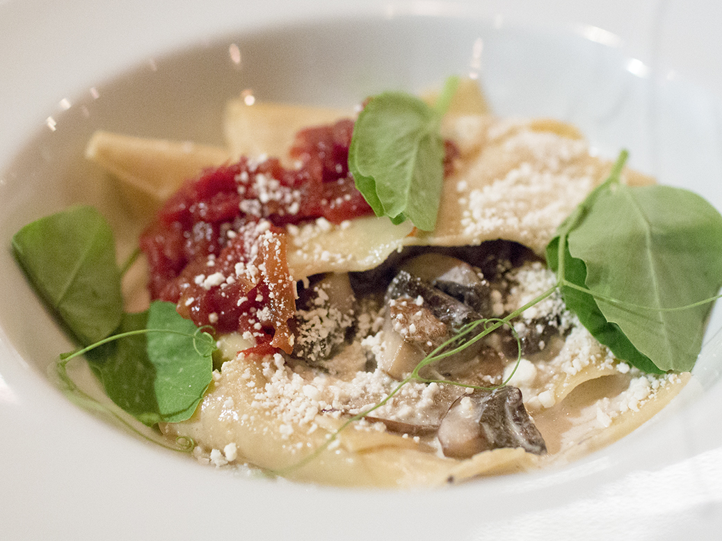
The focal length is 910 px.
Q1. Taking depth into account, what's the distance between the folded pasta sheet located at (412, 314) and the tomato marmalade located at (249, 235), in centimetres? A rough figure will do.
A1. It's about 4cm.

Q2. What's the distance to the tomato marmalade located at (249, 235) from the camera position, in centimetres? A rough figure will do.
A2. It's 20cm away.

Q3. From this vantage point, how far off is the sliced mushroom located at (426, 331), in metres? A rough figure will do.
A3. Approximately 0.19m.

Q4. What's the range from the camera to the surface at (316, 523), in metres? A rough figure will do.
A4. It's about 0.14m away.

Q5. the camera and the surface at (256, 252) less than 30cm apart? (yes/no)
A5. Yes.

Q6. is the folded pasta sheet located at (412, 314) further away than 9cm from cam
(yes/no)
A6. Yes.

